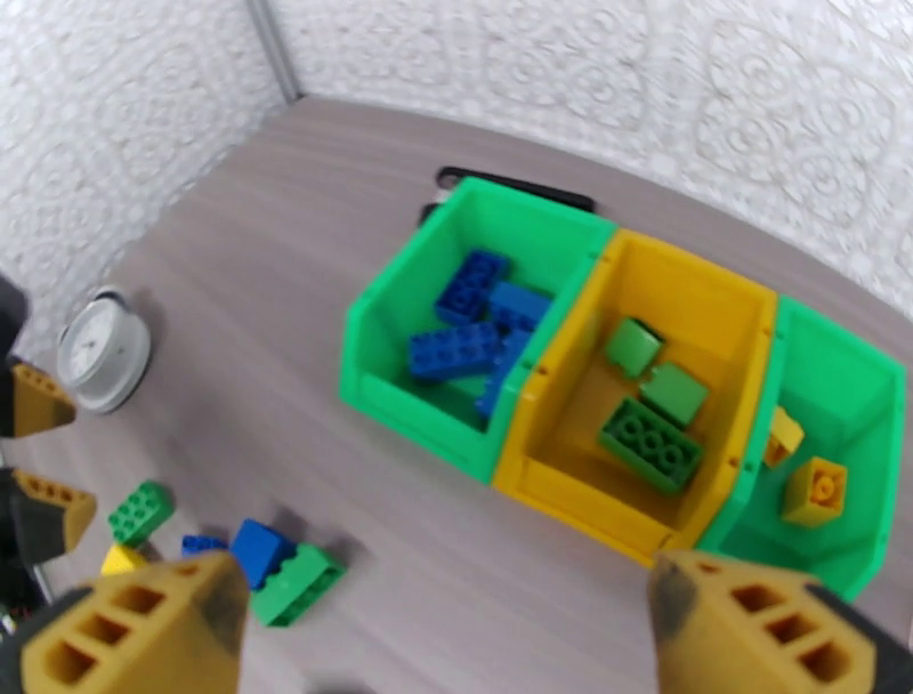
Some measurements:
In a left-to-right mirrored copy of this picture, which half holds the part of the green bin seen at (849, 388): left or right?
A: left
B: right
A: left
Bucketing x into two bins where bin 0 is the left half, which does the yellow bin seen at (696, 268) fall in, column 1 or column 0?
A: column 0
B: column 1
B: column 1
